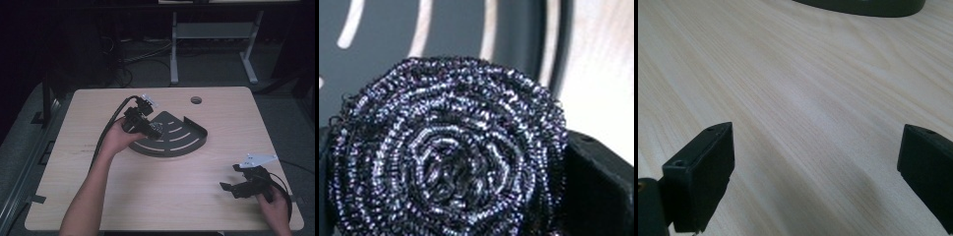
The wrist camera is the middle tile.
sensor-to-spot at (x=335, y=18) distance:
20.8 centimeters
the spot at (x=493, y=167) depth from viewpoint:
8.6 centimeters
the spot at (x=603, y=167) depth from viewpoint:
8.4 centimeters
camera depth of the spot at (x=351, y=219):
8.1 centimeters
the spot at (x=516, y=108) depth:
9.0 centimeters
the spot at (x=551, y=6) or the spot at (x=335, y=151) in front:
The spot at (x=335, y=151)
